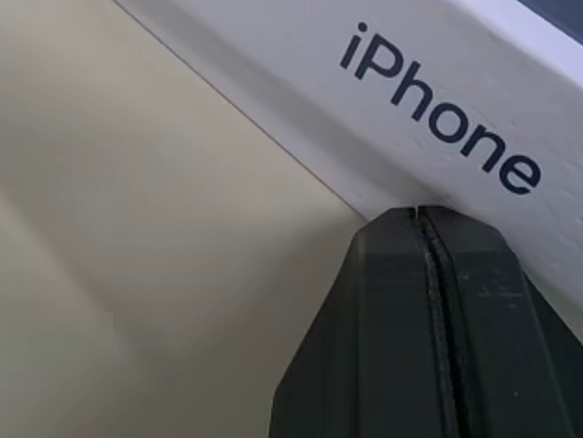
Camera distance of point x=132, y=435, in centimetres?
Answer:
8.1 centimetres
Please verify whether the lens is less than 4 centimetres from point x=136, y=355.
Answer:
No
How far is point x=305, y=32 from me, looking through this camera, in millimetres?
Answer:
90 millimetres
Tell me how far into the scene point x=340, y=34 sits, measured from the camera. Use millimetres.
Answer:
87 millimetres
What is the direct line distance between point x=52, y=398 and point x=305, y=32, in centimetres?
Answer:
5.1 centimetres
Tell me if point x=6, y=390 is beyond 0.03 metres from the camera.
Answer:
Yes
